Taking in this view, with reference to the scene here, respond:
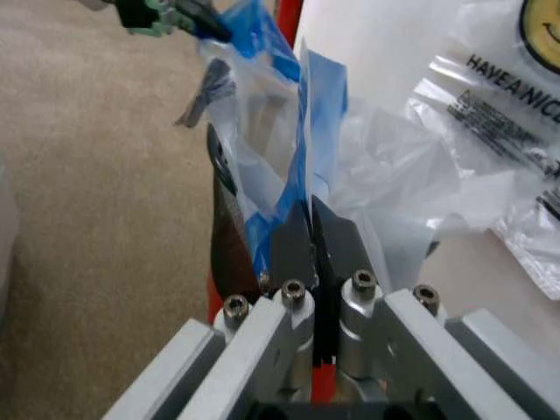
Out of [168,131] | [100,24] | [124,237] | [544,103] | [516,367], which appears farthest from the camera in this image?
[100,24]

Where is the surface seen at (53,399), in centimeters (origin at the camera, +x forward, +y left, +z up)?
(31.8, 25.3, -16.0)

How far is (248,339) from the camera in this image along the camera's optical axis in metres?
0.07

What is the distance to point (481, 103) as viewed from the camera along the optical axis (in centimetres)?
39.2

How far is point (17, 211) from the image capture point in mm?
376

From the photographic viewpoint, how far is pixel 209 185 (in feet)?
2.23

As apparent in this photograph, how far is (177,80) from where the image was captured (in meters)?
1.04

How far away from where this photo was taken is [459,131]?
41.7 centimetres

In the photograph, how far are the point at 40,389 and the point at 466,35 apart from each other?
2.142ft

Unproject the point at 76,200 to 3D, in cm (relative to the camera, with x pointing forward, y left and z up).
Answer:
(52.5, 37.4, 1.4)

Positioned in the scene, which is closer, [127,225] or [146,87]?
[127,225]

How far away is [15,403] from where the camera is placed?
0.31m

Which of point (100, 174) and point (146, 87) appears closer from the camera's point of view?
point (100, 174)

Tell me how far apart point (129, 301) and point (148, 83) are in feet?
2.31

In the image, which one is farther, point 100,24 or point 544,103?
point 100,24

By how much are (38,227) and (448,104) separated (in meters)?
0.67

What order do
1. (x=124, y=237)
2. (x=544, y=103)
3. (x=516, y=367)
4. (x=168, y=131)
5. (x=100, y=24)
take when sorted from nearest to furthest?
(x=516, y=367) → (x=544, y=103) → (x=124, y=237) → (x=168, y=131) → (x=100, y=24)

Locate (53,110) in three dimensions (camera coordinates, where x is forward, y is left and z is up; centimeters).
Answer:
(68.9, 54.8, 18.4)

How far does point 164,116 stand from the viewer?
0.83 metres

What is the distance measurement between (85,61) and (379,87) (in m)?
0.91

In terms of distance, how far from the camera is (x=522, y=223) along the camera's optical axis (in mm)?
334

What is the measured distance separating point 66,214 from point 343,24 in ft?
2.32

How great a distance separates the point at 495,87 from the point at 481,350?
0.42 metres
